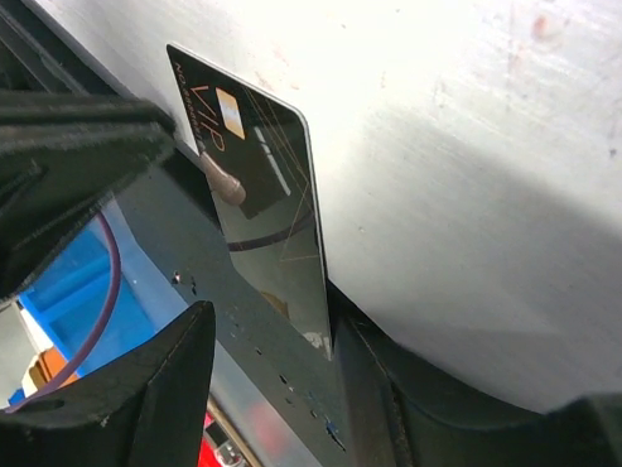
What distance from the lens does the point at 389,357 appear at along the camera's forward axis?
9.8 cm

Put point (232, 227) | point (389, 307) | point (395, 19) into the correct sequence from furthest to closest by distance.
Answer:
1. point (232, 227)
2. point (389, 307)
3. point (395, 19)

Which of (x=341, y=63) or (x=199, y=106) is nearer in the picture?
(x=341, y=63)

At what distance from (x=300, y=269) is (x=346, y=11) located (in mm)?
74

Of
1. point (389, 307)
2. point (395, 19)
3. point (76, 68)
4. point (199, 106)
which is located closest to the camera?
point (395, 19)

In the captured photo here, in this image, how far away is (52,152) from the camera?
13.3 cm

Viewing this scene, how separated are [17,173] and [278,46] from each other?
0.300 ft

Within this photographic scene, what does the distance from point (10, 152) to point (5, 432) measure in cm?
10.9

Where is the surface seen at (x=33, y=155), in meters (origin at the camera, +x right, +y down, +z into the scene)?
(-0.076, -0.021, 0.131)

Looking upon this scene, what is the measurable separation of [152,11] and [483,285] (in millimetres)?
99

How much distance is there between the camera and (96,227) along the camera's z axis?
58.9 centimetres

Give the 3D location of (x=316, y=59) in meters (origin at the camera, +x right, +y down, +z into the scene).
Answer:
(0.001, -0.028, 0.080)

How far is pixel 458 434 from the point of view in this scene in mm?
49

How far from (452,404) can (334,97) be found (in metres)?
0.051

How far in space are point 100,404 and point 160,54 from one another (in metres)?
0.095

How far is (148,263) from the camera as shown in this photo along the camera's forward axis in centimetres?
37.7

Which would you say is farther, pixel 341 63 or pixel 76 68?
pixel 76 68

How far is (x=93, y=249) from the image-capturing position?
2.007 feet

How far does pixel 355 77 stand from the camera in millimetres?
75

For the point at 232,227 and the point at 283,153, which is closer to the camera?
the point at 283,153

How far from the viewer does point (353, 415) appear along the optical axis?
4.48 inches

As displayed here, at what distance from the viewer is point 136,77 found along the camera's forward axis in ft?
0.515

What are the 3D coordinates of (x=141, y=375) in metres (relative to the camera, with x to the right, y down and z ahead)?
(-0.030, 0.025, 0.085)
